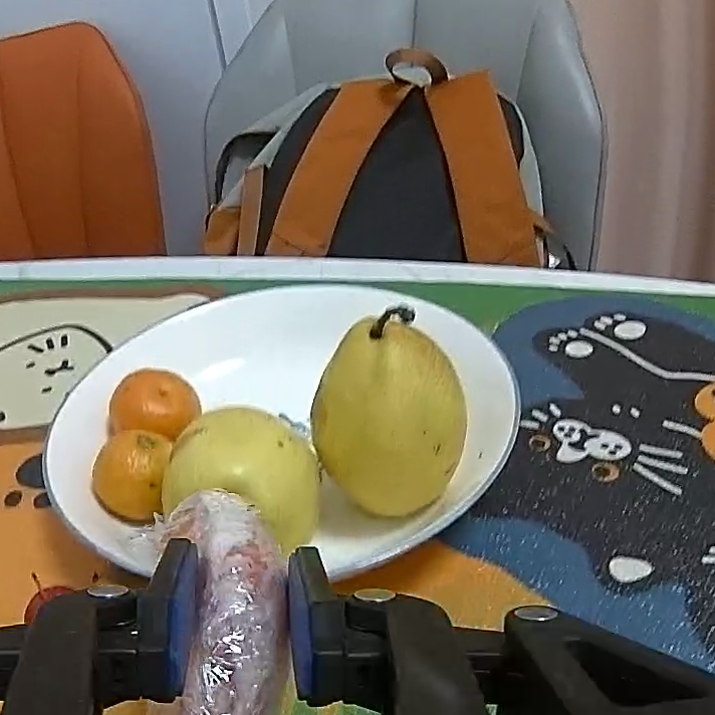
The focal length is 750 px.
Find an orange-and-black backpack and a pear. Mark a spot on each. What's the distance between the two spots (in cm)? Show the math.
Orange-and-black backpack: at (403, 168), depth ≈ 70.8 cm
Pear: at (391, 403), depth ≈ 25.6 cm
Gap in the image plane ≈ 23.8 cm
Depth gap = 70.8 - 25.6 = 45.2 cm
Straight-line distance = √(gap in the image plane² + depth gap²) = √(23.8² + 45.2²) = 51.1 cm
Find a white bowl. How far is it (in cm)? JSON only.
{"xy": [252, 348], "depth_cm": 39.7}
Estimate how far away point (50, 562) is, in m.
0.322
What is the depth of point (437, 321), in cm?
35.9
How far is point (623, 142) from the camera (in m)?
1.331
